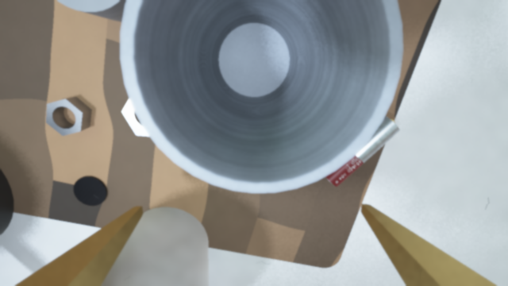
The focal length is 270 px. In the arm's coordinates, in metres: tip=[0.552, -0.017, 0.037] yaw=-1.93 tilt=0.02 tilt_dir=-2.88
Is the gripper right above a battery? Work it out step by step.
Battery: at (366, 152)
Where the gripper would land: (251, 173)
Offset right in the picture ≈ 0.068 m
Offset up in the picture ≈ 0.019 m
Picture right, in the arm's axes = (cos(yaw), sin(yaw)) = (cos(-1.93), sin(-1.93)) = (-0.352, -0.936)
Picture up, in the arm's axes = (-sin(yaw), cos(yaw)) = (0.936, -0.352)
Move = offset right * picture right + offset up * picture up = 0.068 * (-0.352, -0.936) + 0.019 * (0.936, -0.352) = (-0.006, -0.070) m
Goal = tip + move = (0.552, -0.017) + (-0.006, -0.070) = (0.546, -0.087) m
Length of the move = sqrt((-0.006)^2 + (-0.070)^2) = 0.070 m
Lined up (within 0.02 m)? 0.070 >= 0.02, so no
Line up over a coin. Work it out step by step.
Coin: at (90, 191)
Where the gripper would land: (251, 173)
Offset right in the picture ≈ -0.104 m
Offset up in the picture ≈ -0.009 m
Picture right, in the arm's axes = (cos(yaw), sin(yaw)) = (cos(-1.93), sin(-1.93)) = (-0.352, -0.936)
Picture up, in the arm's axes = (-sin(yaw), cos(yaw)) = (0.936, -0.352)
Move = offset right * picture right + offset up * picture up = -0.104 * (-0.352, -0.936) + (-0.009) * (0.936, -0.352) = (0.028, 0.101) m
Goal = tip + move = (0.552, -0.017) + (0.028, 0.101) = (0.580, 0.084) m
Length of the move = sqrt(0.028^2 + 0.101^2) = 0.105 m
Lined up before the move (within 0.02 m)? 0.105 >= 0.02, so no
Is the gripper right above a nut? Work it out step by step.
Nut: at (60, 119)
Where the gripper would land: (251, 173)
Offset right in the picture ≈ -0.112 m
Offset up in the picture ≈ 0.038 m
Picture right, in the arm's axes = (cos(yaw), sin(yaw)) = (cos(-1.93), sin(-1.93)) = (-0.352, -0.936)
Picture up, in the arm's axes = (-sin(yaw), cos(yaw)) = (0.936, -0.352)
Move = offset right * picture right + offset up * picture up = -0.112 * (-0.352, -0.936) + 0.038 * (0.936, -0.352) = (0.075, 0.091) m
Goal = tip + move = (0.552, -0.017) + (0.075, 0.091) = (0.627, 0.074) m
Length of the move = sqrt(0.075^2 + 0.091^2) = 0.118 m
Lined up (within 0.02 m)? 0.118 >= 0.02, so no
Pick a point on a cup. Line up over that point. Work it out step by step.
Cup: at (261, 84)
Where the gripper would land: (251, 173)
Offset right in the picture ≈ 0.006 m
Offset up in the picture ≈ 0.057 m
Picture right, in the arm's axes = (cos(yaw), sin(yaw)) = (cos(-1.93), sin(-1.93)) = (-0.352, -0.936)
Picture up, in the arm's axes = (-sin(yaw), cos(yaw)) = (0.936, -0.352)
Move = offset right * picture right + offset up * picture up = 0.006 * (-0.352, -0.936) + 0.057 * (0.936, -0.352) = (0.051, -0.026) m
Goal = tip + move = (0.552, -0.017) + (0.051, -0.026) = (0.603, -0.043) m
Length of the move = sqrt(0.051^2 + (-0.026)^2) = 0.057 m
Lined up before the move (within 0.02 m)? 0.057 >= 0.02, so no
